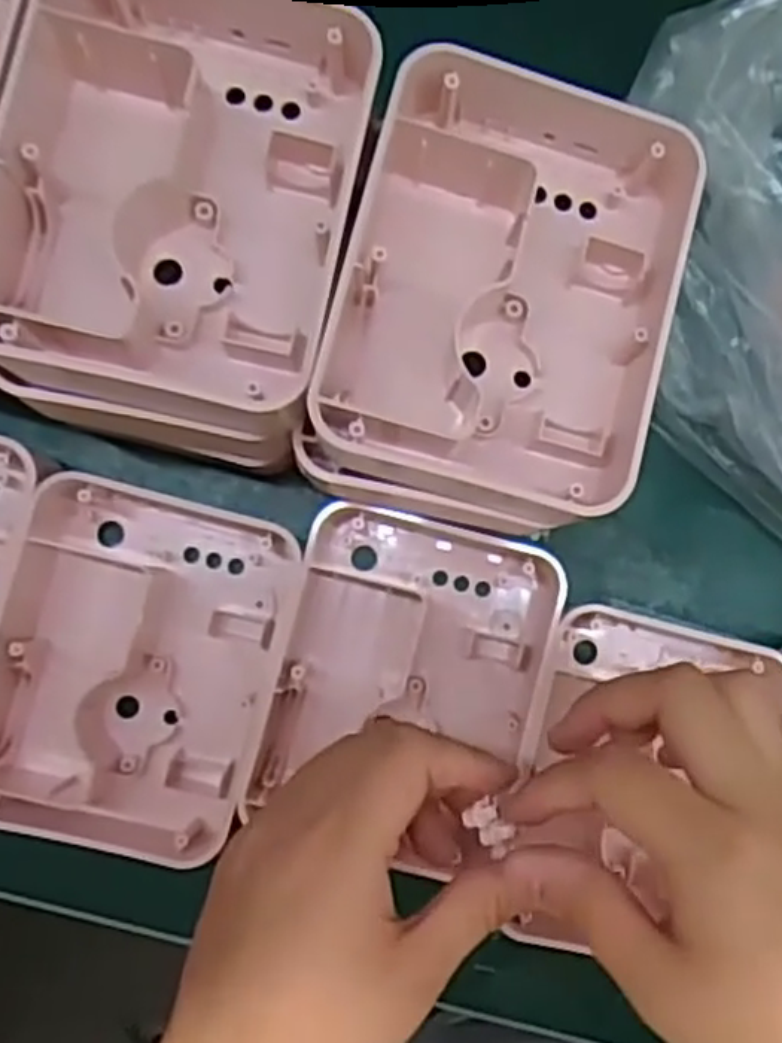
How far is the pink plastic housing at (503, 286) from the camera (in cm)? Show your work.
Opposite edges: (560, 80), (449, 499)
Actual size ≈ 13.6 cm
Size in the image = √((560 − 449)² + (499 − 80)²) = 433 px
Focal length ≈ 990 px
Depth = focal length × actual size / size in the image = 990 × 13.6 / 433 = 31.1 cm
